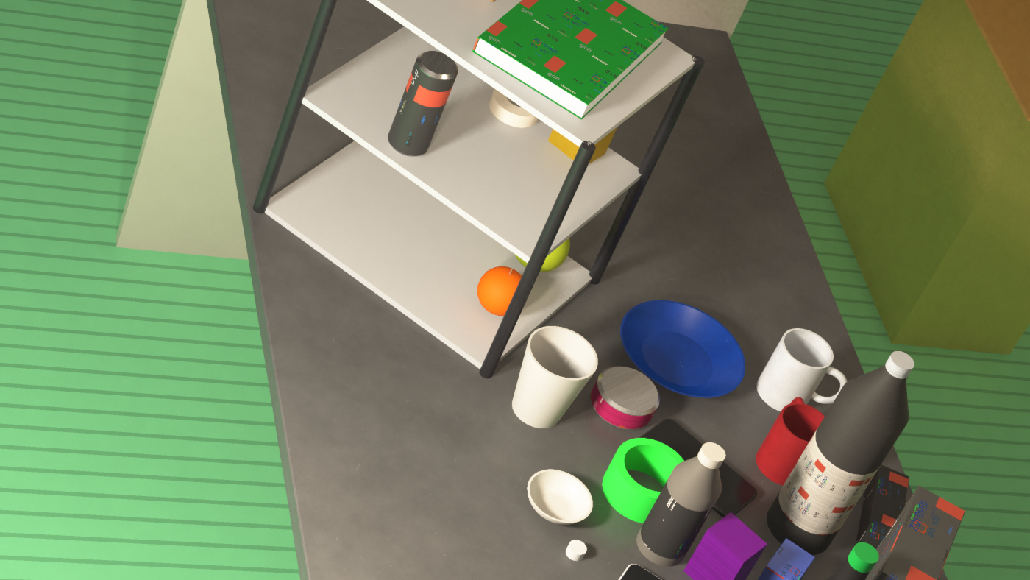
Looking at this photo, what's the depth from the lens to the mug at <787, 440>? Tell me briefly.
Approximately 9.5 feet.
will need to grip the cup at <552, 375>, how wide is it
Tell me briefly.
Best guess: 0.3 feet.
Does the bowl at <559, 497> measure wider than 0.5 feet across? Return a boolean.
False
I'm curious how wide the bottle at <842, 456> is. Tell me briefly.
It's about 0.3 feet across.
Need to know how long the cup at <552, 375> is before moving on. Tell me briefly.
0.4 feet or so.
